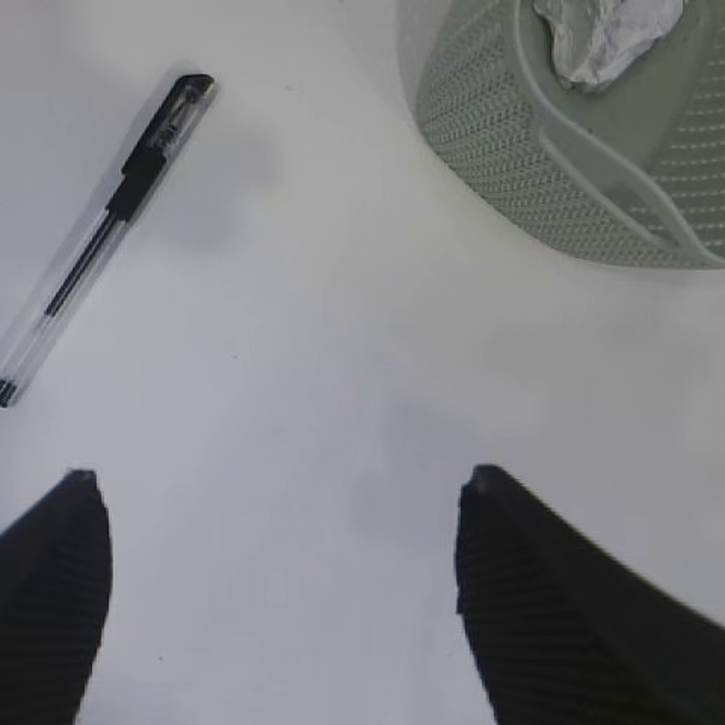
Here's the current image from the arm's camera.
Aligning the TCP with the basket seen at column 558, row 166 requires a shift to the right.
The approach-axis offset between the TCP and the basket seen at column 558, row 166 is 167 mm.
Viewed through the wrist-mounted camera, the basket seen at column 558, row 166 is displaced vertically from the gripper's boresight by 17 mm up.
